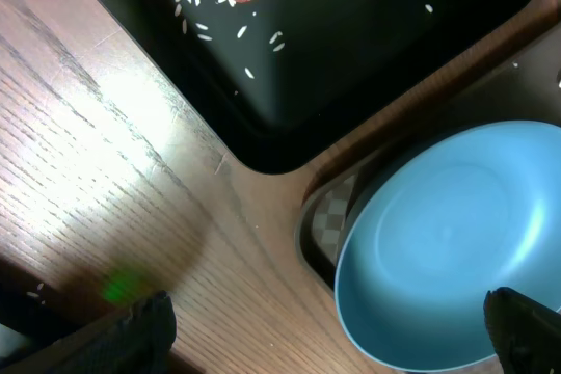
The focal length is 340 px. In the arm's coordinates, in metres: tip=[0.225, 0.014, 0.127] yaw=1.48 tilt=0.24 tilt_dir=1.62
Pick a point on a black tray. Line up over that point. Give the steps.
Black tray: at (365, 47)
Spot straight below the gripper: (281, 173)
Error right in the image ≈ 0.056 m
Error up in the image ≈ 0.063 m
Image right, in the arm's axes = (cos(yaw), sin(yaw)) = (cos(1.48), sin(1.48)) = (0.091, 0.996)
Image up, in the arm's axes = (-sin(yaw), cos(yaw)) = (-0.996, 0.091)
Move = error right · image right + error up · image up = 0.056 · (0.091, 0.996) + 0.063 · (-0.996, 0.091) = (-0.058, 0.062) m
Target = tip + move = (0.225, 0.014) + (-0.058, 0.062) = (0.167, 0.076) m
Length of the move = √((-0.058)² + 0.062²) = 0.085 m
Lined up before moving (within 0.02 m)? 0.085 ≥ 0.02, so no
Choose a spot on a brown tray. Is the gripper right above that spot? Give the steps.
Brown tray: at (517, 94)
Spot straight below the gripper: (281, 173)
Error right in the image ≈ 0.171 m
Error up in the image ≈ 0.034 m
Image right, in the arm's axes = (cos(yaw), sin(yaw)) = (cos(1.48), sin(1.48)) = (0.091, 0.996)
Image up, in the arm's axes = (-sin(yaw), cos(yaw)) = (-0.996, 0.091)
Move = error right · image right + error up · image up = 0.171 · (0.091, 0.996) + 0.034 · (-0.996, 0.091) = (-0.018, 0.173) m
Target = tip + move = (0.225, 0.014) + (-0.018, 0.173) = (0.207, 0.187) m
Length of the move = √((-0.018)² + 0.173²) = 0.174 m
Lined up (within 0.02 m)? 0.174 ≥ 0.02, so no
